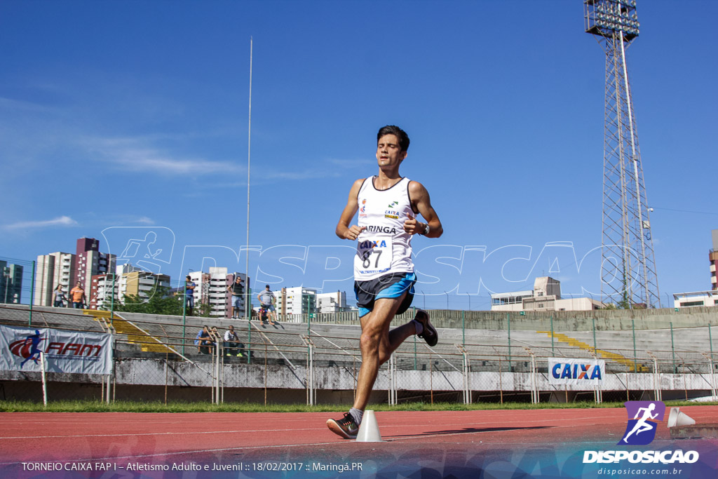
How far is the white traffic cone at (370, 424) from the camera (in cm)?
388.9
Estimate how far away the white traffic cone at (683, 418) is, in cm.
435.9
